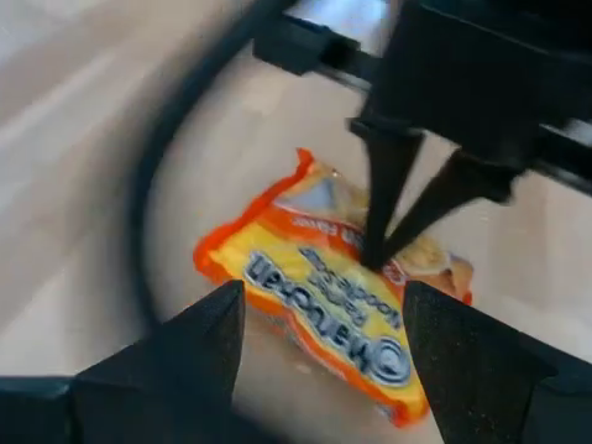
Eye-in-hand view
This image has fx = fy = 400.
Operator: Would a 0.2 m advance of the TCP along its approach vector fall short of the packet near x=288, y=247?
Robot: no
Operator: Which side of the fingers is the packet near x=288, y=247 on, and how far over? Use a full sentence.
Robot: In the left-right direction, the packet near x=288, y=247 is displaced from the claw by 0.009 m left.
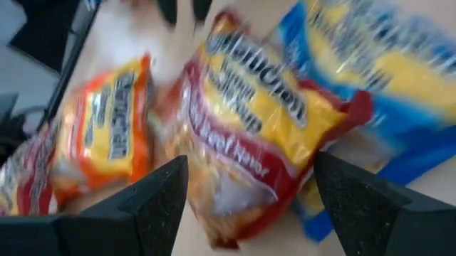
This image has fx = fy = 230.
Operator: Would a 0.02 m advance of the TCP along its approach vector fall short of the blue-and-yellow plastic ramen packet near x=353, y=48?
Robot: yes
Operator: Which side of the fingers is the blue-and-yellow plastic ramen packet near x=353, y=48 on, and how far over? Use a full sentence.
Robot: In the left-right direction, the blue-and-yellow plastic ramen packet near x=353, y=48 is displaced from the claw by 0.059 m right.
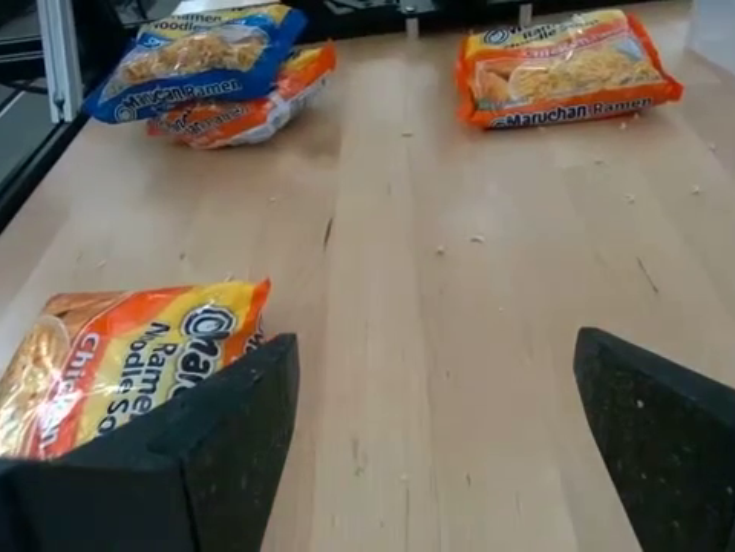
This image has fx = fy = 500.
Operator: Would a 0.2 m advance of the TCP along its approach vector fall short of the blue packet near x=210, y=54?
Robot: yes
Operator: Which side of the fingers is the blue packet near x=210, y=54 on, and how far over? Use a full sentence.
Robot: In the left-right direction, the blue packet near x=210, y=54 is displaced from the claw by 0.130 m left.
